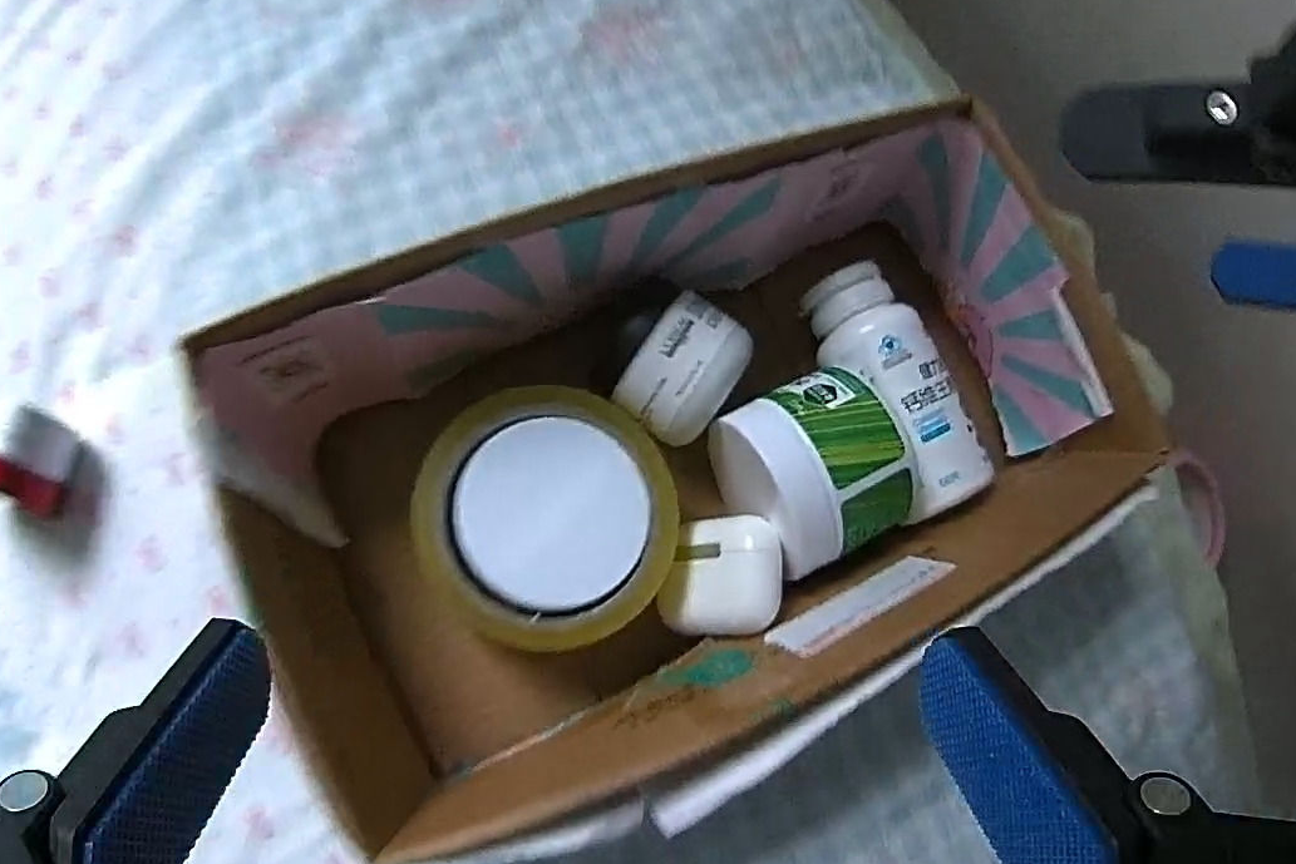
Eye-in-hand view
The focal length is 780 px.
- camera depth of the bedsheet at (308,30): 36.4 centimetres
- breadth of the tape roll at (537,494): 9.2 centimetres
